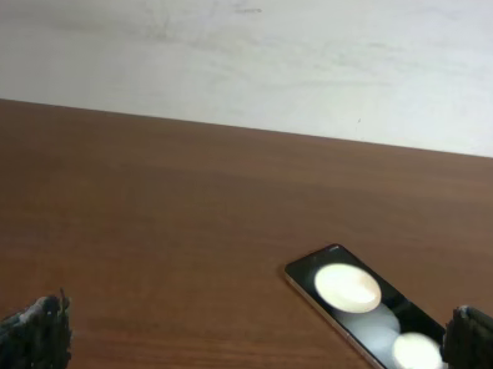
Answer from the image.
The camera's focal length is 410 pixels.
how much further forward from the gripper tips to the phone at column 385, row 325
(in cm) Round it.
17 centimetres
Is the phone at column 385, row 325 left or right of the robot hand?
right
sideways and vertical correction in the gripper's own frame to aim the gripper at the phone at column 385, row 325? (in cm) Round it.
right by 10 centimetres / down by 17 centimetres
